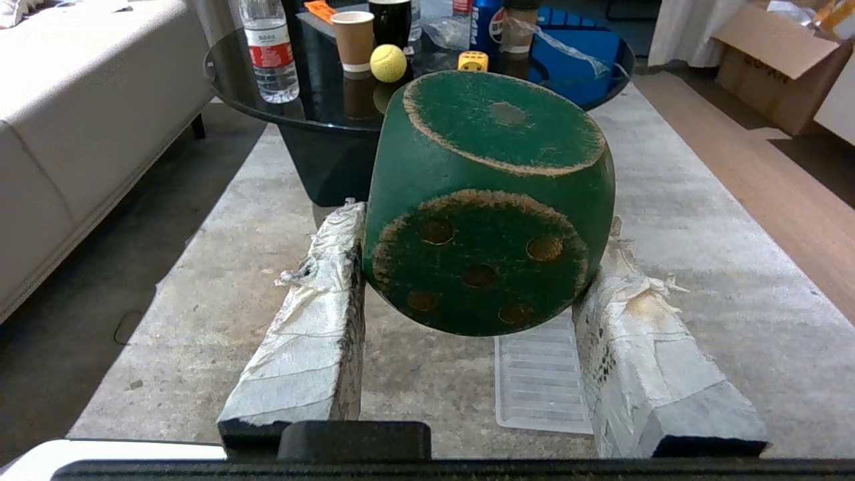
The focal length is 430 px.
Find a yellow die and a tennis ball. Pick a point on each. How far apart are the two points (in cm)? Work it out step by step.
Yellow die: at (473, 59), depth ≈ 74.9 cm
Tennis ball: at (387, 55), depth ≈ 74.7 cm
Difference across the image ≈ 14.9 cm
Depth difference = 74.9 − 74.7 = 0.2 cm
Total distance = √(difference across the image² + depth difference²) = √(14.9² + 0.2²) = 14.9 cm
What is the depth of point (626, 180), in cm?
132.1
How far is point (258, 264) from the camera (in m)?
1.055
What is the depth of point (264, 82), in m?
0.705
